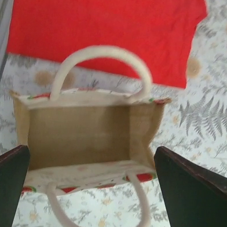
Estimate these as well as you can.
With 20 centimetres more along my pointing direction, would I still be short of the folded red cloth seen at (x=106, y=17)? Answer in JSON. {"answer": true}
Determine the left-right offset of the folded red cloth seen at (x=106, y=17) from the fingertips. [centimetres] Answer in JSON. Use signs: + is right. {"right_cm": 2.5}
